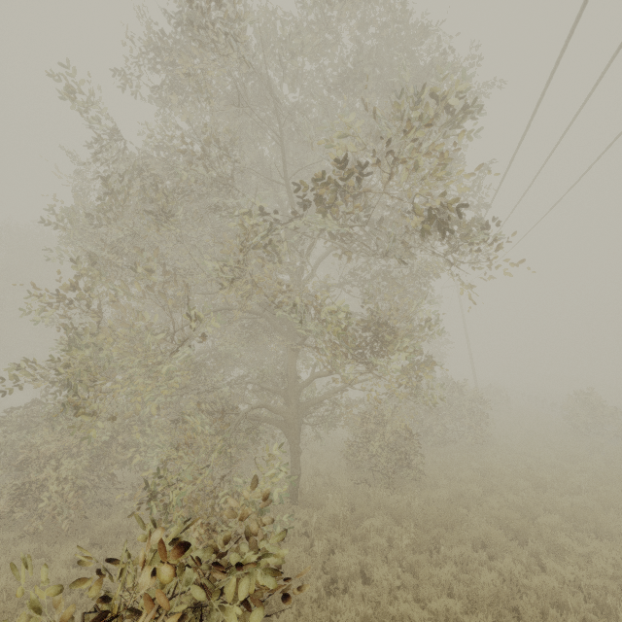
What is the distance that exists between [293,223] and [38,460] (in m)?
9.73

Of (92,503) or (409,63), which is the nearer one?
(409,63)

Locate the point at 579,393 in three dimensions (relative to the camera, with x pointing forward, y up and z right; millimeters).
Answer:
(18906, -4992, 16336)

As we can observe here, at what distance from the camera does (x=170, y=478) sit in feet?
19.0

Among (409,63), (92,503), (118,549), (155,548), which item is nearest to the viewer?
(155,548)

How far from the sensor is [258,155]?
33.3ft

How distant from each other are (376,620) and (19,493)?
946 centimetres

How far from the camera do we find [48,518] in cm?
837

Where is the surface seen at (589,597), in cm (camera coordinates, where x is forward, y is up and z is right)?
(613, -564, 549)

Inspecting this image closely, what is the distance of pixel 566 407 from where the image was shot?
63.7ft

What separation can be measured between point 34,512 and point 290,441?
306 inches

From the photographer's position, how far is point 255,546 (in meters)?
3.12

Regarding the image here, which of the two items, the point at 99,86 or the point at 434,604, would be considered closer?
the point at 434,604

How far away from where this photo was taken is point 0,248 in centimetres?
2433

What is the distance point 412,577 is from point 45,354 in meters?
32.1

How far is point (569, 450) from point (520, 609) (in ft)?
42.3

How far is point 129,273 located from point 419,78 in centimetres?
1018

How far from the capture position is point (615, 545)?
7285 millimetres

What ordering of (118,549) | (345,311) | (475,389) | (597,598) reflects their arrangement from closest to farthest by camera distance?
1. (345,311)
2. (597,598)
3. (118,549)
4. (475,389)

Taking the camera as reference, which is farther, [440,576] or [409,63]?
[409,63]

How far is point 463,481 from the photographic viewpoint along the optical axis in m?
11.7

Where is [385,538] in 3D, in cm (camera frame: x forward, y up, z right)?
(782, -573, 187)

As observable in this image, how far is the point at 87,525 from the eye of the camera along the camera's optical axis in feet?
28.9
